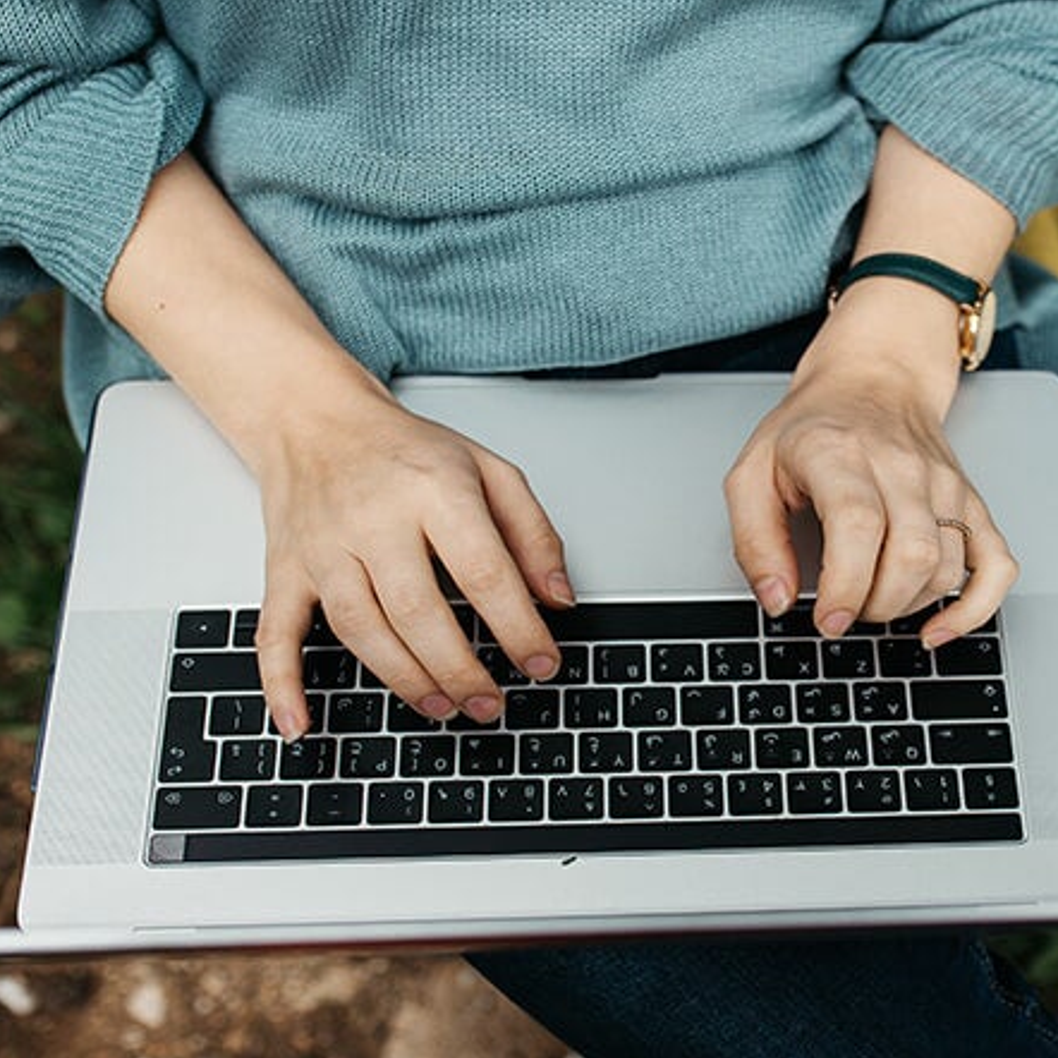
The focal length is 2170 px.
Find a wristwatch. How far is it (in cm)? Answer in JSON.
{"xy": [941, 283], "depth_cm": 77.8}
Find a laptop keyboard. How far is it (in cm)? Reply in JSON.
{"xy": [594, 743], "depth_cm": 71.8}
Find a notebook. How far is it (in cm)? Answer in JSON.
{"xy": [604, 745], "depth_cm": 71.8}
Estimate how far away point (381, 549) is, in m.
0.684
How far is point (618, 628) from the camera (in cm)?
73.4
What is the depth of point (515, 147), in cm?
76.2
